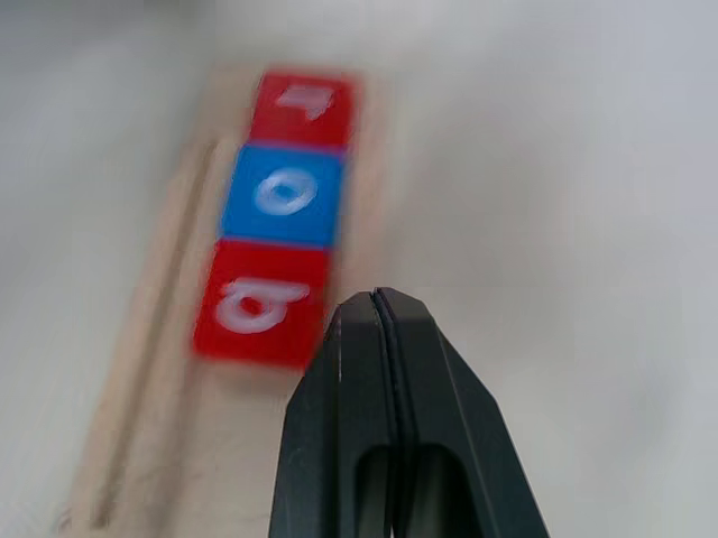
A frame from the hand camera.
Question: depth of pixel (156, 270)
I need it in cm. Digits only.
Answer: 12.1

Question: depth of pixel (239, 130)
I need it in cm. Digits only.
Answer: 14.2

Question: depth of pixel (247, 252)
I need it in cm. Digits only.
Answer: 10.8

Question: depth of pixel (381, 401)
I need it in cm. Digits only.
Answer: 6.1

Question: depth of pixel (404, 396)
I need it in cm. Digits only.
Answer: 6.2

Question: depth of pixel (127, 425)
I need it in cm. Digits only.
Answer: 10.3

